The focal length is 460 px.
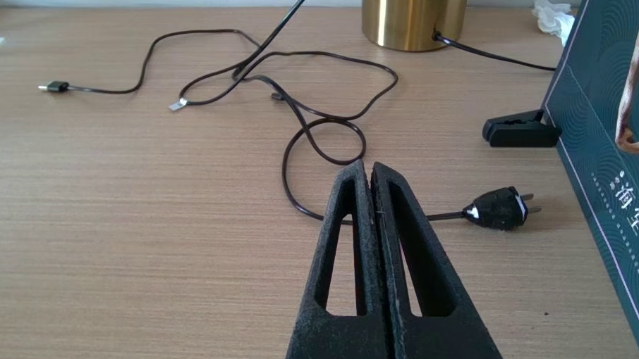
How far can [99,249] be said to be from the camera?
33.4 centimetres

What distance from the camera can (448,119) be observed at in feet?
1.38

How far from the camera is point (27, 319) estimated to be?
0.970 ft

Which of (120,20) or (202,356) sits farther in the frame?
(120,20)

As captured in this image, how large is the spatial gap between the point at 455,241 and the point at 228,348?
0.17 m

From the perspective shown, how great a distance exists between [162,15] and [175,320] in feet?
1.43

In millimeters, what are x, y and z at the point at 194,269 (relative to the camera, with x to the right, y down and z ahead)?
(-86, 63, 317)

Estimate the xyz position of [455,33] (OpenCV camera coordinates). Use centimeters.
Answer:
(15.1, -16.1, 49.9)

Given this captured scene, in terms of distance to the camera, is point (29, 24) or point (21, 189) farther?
point (29, 24)

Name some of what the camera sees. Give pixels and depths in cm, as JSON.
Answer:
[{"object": "small black plug", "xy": [498, 208], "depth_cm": 31.7}]

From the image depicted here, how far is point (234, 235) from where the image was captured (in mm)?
337

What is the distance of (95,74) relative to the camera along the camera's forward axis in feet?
1.64

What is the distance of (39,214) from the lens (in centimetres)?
36.2

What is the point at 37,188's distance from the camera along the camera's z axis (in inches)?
15.08

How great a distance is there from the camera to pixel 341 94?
1.489 ft

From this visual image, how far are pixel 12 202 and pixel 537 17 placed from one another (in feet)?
1.90

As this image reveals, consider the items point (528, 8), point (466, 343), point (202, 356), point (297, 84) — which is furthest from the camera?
point (528, 8)

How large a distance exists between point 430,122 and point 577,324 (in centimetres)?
21.0
